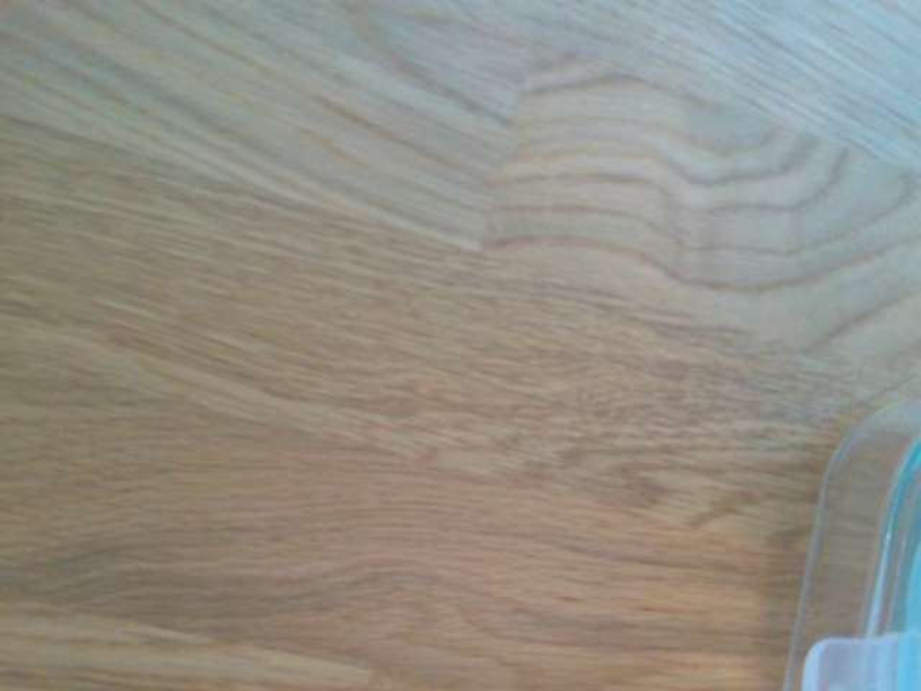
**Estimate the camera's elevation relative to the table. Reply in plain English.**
It's 202 mm up.

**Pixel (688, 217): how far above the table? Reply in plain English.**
Its height is 0 mm.

